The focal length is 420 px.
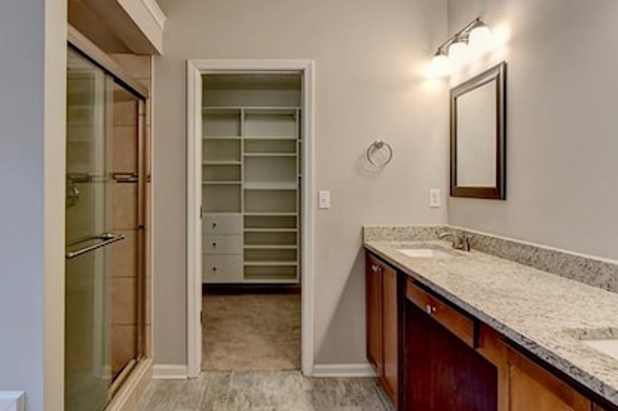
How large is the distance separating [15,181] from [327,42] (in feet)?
6.86

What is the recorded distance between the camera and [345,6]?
2728 millimetres

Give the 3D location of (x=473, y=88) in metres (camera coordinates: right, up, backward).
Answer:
(0.93, 0.68, -2.51)

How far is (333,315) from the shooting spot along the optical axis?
112 inches

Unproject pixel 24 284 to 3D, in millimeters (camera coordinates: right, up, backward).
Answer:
(-915, -253, -1247)

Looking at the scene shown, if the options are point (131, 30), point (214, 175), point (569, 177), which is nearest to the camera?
point (569, 177)

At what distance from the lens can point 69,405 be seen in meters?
1.64

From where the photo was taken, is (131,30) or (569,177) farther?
(131,30)

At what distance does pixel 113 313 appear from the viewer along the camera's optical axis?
2.28 meters

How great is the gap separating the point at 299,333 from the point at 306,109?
6.27ft

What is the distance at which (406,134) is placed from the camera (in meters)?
2.82

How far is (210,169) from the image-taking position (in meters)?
4.92

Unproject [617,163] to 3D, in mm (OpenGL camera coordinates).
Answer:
(1048, 150, -1584)

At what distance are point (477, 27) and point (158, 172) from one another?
2.04 meters

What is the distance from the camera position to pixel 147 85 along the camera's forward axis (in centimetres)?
258

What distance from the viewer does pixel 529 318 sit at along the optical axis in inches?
48.9

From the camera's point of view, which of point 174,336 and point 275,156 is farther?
point 275,156

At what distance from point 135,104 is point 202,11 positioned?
77cm

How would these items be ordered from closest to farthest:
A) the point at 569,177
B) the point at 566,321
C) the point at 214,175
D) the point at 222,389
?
the point at 566,321
the point at 569,177
the point at 222,389
the point at 214,175

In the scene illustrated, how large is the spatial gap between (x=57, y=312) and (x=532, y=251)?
1949 mm

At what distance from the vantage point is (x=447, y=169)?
9.34ft

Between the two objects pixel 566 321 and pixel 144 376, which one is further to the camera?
pixel 144 376

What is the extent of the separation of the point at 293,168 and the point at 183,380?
9.68ft
